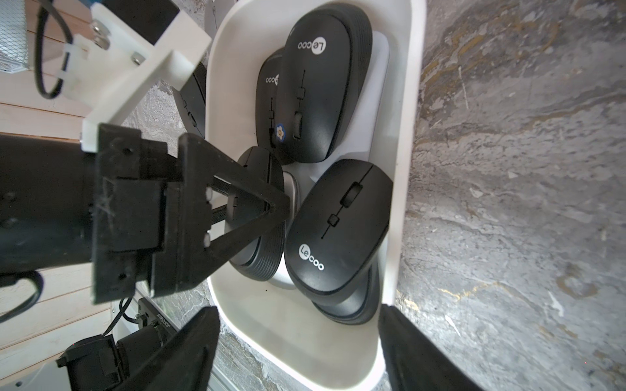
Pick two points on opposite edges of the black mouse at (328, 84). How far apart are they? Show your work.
Real size ≈ 5.6 cm
Opposite edges: (280, 70), (359, 93)
Size in the image = √((359 - 280)² + (93 - 70)²) = 82 px
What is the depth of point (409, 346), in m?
0.07
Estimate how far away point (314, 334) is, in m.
0.17
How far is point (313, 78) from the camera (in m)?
0.14
